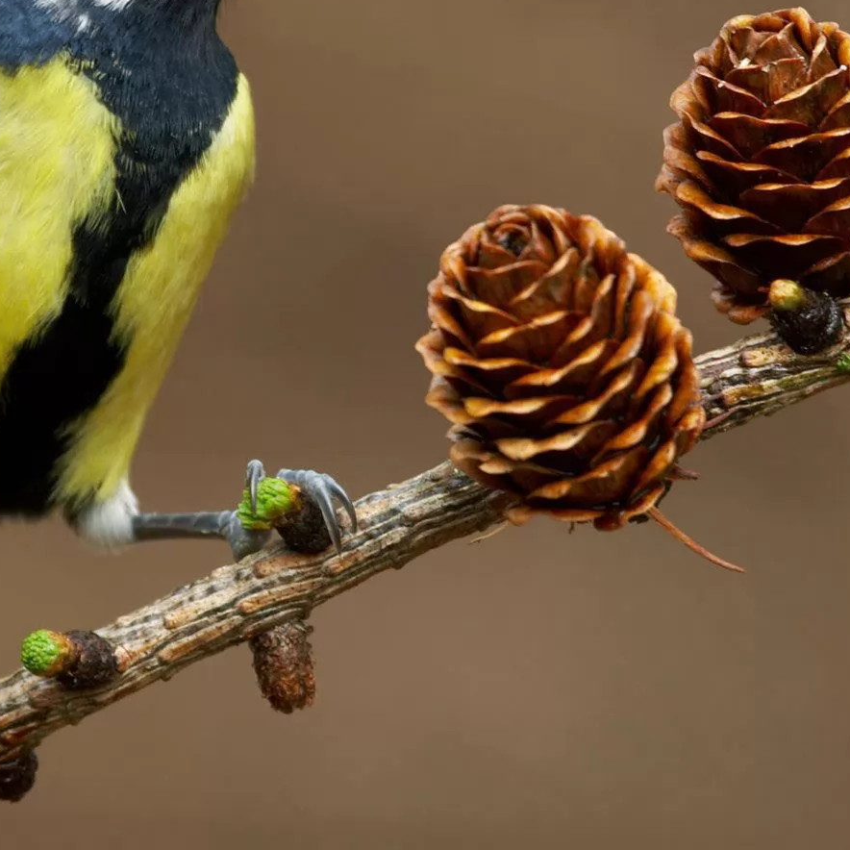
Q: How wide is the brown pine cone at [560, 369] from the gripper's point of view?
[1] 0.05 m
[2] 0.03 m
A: 2
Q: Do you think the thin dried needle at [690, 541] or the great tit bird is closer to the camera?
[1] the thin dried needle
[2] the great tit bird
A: 1
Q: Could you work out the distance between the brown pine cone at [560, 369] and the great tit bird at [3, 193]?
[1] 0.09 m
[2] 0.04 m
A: 1
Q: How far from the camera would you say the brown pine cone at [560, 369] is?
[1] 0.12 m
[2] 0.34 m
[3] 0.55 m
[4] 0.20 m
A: 4
